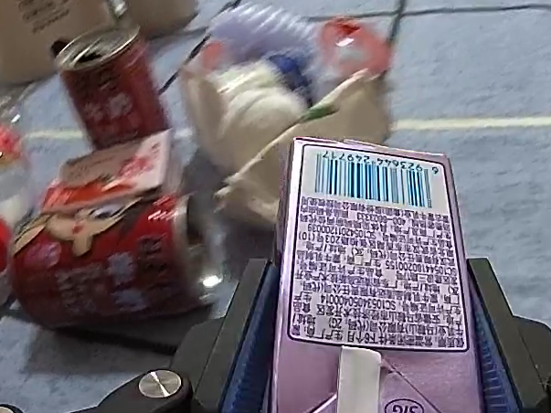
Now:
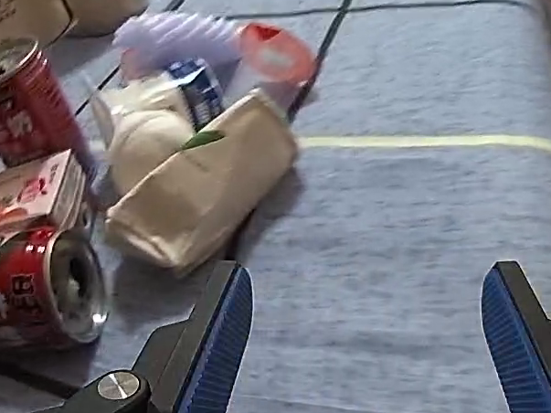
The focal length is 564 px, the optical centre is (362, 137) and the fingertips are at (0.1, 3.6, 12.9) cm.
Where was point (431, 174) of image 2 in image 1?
[512, 148]
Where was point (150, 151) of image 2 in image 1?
[270, 123]
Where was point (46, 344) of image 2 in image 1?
[165, 309]
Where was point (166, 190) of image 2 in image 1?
[285, 158]
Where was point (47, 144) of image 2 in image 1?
[141, 126]
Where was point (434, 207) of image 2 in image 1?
[519, 175]
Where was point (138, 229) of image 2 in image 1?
[260, 195]
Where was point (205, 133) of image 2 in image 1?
[318, 109]
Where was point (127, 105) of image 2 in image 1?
[235, 85]
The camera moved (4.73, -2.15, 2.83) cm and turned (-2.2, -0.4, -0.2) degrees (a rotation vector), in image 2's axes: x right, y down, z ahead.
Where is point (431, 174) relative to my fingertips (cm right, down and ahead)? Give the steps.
Same point in image 1: (512, 148)
Lens distortion: small
Corrected for the turn = (512, 148) rotated by (2.2, 0.4, 0.2) degrees = (516, 127)
Shift in x = 516 − 431 = 85 px
Pixels from centre = 516 − 362 = 154 px
Depth = (focal length × move right − pixels from centre × move ahead) ÷ shift = (564 × 4.73 − 154 × 2.83) ÷ 85 = (2667.72 − 435.82) ÷ 85 = 2231.9 ÷ 85 = 26.3 cm
Right of the camera = (x − centre x) × depth ÷ focal length = (431 − 362) × 26.3 ÷ 564 = 3.2 cm
Down from the camera = (y − centre y) × depth ÷ focal length = (174 − 137) × 26.3 ÷ 564 = 1.7 cm
From the fingertips = (right, down, depth) − fingertips = (3.2, 1.7, 26.3) − (0.1, 3.6, 12.9) = (3.1, -1.9, 13.4) cm
Between the fingers? no
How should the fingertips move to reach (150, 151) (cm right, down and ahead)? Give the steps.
Same point in image 1: (270, 123)
Lens distortion: too large to triangulate
Depth by eye ≈ 21.8 cm
Right of the camera ≈ -8.6 cm
Down from the camera ≈ 0.6 cm
From the fingertips = (right, down, depth) − fingertips = (-8.6, 0.6, 21.8) − (0.1, 3.6, 12.9) = (-8.7, -3.0, 8.9) cm
Between the fingers? no
